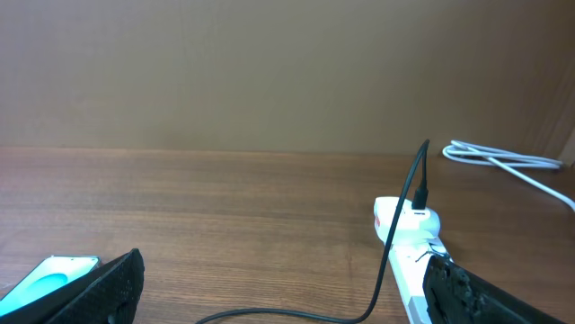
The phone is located 353 millimeters from the end effector's fingertips.
